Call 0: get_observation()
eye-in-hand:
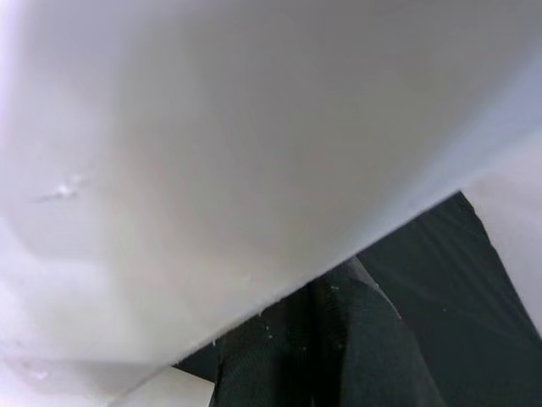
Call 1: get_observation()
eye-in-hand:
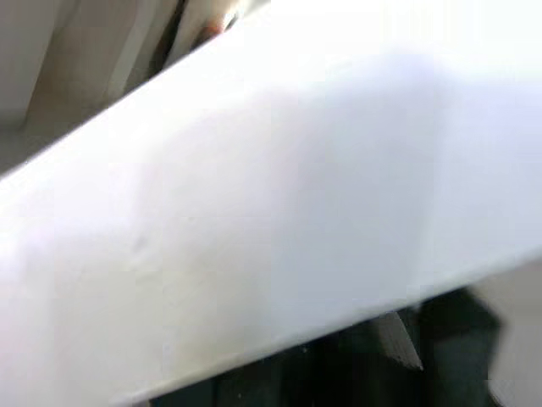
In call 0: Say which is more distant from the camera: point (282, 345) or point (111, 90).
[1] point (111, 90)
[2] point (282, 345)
1
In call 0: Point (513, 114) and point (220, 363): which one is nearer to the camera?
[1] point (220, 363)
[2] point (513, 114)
1
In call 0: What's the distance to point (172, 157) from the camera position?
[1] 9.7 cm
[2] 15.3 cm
1
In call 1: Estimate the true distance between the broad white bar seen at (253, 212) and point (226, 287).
1.5 cm
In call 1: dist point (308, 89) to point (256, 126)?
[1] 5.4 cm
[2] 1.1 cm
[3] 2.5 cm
2
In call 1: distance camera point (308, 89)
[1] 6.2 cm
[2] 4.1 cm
1
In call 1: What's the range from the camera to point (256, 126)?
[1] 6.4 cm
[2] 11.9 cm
1
